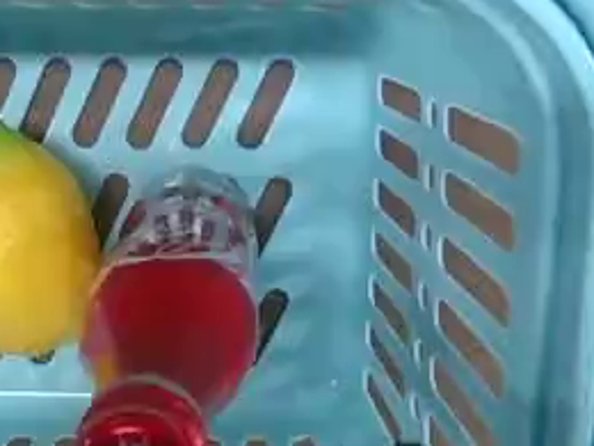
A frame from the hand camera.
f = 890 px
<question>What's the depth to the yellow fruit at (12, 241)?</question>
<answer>29.9cm</answer>
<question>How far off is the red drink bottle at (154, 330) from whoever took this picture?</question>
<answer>22.3cm</answer>
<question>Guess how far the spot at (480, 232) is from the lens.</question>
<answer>23.7cm</answer>
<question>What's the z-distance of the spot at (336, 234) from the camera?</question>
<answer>36.1cm</answer>
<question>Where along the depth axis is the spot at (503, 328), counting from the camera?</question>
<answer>22.4cm</answer>
